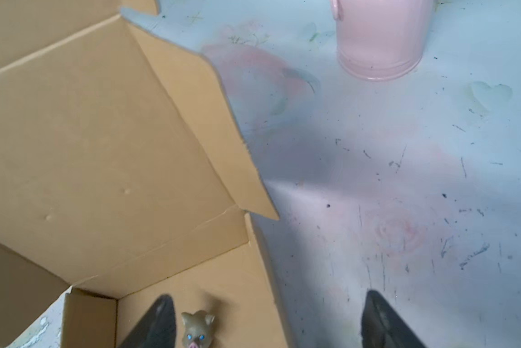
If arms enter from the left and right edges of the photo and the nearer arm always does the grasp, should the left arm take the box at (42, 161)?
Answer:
Yes
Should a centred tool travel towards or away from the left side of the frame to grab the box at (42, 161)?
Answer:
Towards
